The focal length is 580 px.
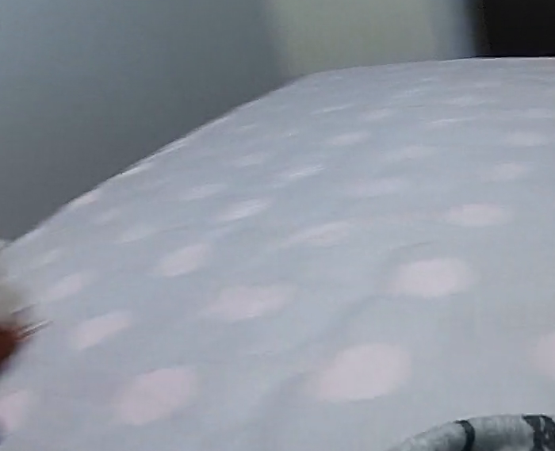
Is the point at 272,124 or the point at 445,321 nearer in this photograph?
the point at 445,321

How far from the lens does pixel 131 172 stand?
1.31 metres

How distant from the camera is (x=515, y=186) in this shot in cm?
72.5

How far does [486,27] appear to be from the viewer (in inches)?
93.88

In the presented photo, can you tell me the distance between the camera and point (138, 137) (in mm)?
2345

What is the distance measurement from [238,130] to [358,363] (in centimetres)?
97.6

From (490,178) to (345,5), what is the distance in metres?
2.14

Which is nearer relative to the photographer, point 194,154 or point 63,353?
point 63,353

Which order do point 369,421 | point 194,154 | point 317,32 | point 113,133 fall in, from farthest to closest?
point 317,32 > point 113,133 > point 194,154 > point 369,421

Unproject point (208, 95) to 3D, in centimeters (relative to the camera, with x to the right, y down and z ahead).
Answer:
(-31.2, -58.5, 262.7)

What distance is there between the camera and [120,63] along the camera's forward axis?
2.24 meters

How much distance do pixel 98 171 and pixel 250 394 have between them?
6.166ft

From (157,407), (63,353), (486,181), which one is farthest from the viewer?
(486,181)

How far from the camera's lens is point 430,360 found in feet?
1.51

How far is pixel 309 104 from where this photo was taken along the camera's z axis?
1451 millimetres

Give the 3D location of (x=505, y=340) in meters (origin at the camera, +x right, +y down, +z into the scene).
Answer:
(0.185, 0.090, 0.457)

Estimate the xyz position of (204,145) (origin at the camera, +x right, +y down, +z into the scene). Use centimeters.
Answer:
(-16.4, -18.2, 133.6)

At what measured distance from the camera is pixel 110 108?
2.23 meters

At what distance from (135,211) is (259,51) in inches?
78.83

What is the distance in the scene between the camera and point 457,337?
47.7cm

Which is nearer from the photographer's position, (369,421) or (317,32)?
(369,421)

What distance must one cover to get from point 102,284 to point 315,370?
1.320ft

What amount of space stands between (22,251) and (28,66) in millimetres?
1150
